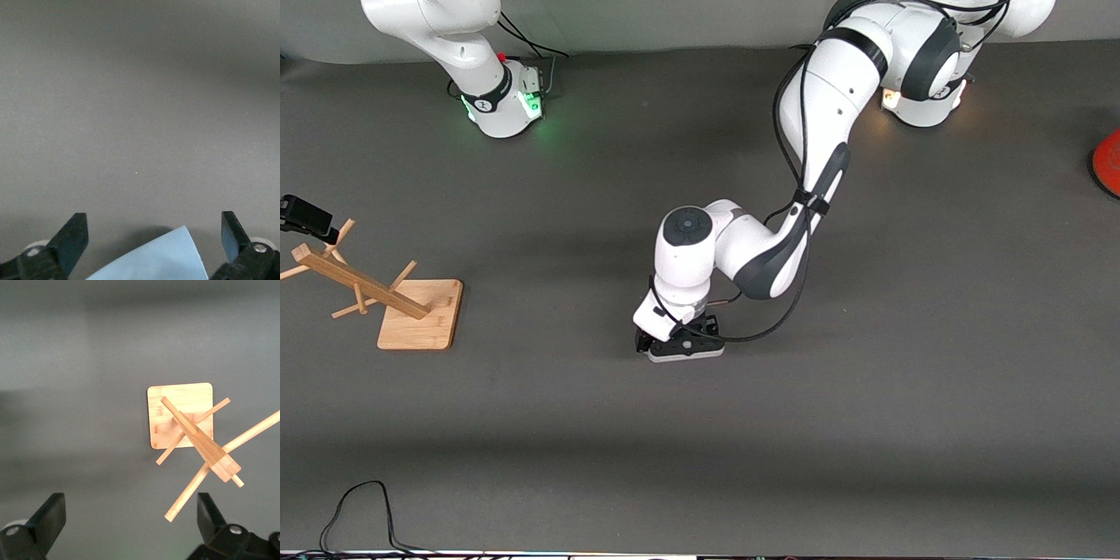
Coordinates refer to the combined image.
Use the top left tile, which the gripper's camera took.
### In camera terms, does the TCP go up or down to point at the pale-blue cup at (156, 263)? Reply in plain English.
Move down in the image.

